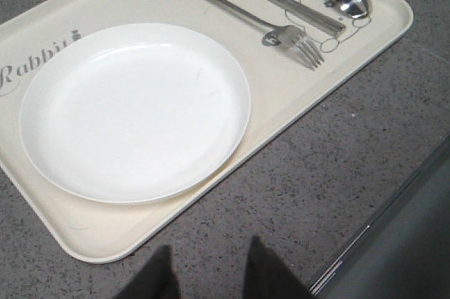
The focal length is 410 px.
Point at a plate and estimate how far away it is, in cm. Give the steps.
Location: (132, 117)
Edge pixels: (20, 113), (249, 113)
Apparent size = 249 − 20 = 229 px
Real size ≈ 18.3 cm
Distance = focal length × real size ÷ apparent size = 410 × 18.3 ÷ 229 = 32.8 cm
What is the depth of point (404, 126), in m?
0.337
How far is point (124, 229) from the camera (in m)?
0.298
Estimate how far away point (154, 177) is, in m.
0.316
